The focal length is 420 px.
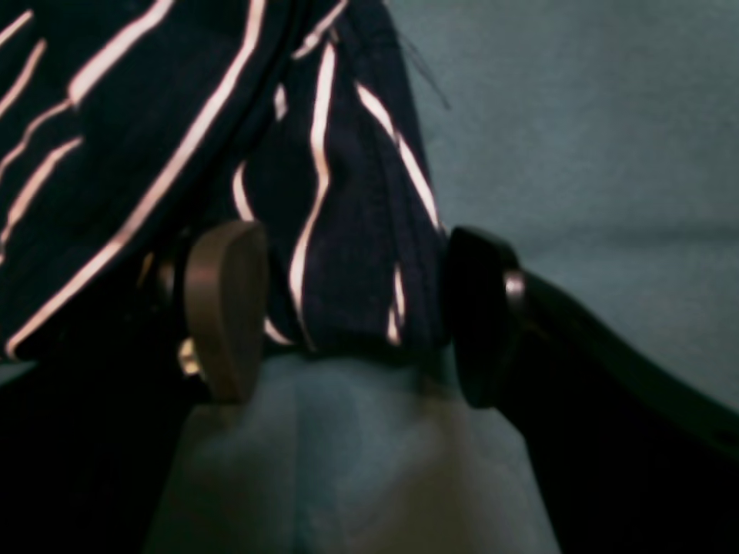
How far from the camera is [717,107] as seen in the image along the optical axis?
113 millimetres

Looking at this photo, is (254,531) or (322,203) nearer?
(322,203)

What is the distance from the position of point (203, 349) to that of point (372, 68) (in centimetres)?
8.5

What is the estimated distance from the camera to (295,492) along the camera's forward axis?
0.154 m

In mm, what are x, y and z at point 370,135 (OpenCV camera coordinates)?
(0, -37, 112)

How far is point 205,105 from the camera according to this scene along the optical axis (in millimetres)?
112

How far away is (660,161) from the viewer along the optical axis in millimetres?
117

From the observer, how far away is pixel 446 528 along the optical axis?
0.138m

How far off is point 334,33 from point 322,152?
0.033m

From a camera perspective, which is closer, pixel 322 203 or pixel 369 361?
pixel 322 203

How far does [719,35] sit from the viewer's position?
0.112m

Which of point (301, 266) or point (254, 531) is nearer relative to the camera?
point (301, 266)

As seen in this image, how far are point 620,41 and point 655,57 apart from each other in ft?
0.034

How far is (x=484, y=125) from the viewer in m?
0.130

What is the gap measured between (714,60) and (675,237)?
0.047 m

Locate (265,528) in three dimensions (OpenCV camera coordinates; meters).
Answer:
(-0.040, 0.096, 0.159)

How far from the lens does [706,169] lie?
11.4 cm

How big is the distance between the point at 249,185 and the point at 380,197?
4.0 centimetres

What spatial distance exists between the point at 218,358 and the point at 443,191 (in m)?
0.086

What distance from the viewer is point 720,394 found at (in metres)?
0.115

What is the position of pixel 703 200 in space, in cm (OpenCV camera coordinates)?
(8.9, -2.0, 11.4)
